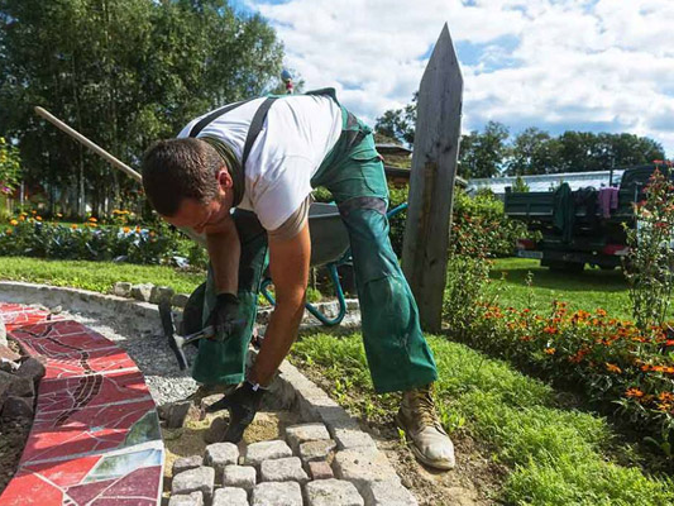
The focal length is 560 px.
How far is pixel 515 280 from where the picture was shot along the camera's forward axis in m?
7.53

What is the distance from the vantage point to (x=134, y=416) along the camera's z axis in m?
2.23

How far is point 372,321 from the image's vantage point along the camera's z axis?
2.07m

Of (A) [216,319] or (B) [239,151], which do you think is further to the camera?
(A) [216,319]

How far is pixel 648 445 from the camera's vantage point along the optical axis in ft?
6.66

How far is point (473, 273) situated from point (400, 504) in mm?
2419

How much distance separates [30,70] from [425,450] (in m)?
24.0

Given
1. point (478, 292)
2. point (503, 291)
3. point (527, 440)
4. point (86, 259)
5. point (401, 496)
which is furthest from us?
point (86, 259)

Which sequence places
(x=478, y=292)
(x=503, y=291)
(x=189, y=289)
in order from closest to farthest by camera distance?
(x=478, y=292) < (x=189, y=289) < (x=503, y=291)

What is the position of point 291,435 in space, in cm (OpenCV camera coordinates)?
(-15, 64, 198)

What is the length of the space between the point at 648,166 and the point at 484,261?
5933 mm

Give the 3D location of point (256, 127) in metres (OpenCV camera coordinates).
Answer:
(-0.26, -0.41, 1.87)

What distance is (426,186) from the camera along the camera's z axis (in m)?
3.56

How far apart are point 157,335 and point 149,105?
793 inches

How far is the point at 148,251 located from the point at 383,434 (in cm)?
558

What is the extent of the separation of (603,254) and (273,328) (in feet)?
20.9

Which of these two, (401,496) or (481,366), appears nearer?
(401,496)

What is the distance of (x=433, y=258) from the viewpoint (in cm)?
357

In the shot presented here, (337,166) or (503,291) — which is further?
(503,291)

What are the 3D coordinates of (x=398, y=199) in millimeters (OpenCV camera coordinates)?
(963, -820, 8517)

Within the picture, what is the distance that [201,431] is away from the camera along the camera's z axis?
7.41 feet

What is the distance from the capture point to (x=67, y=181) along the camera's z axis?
25173 millimetres

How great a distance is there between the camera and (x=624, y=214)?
6.68m
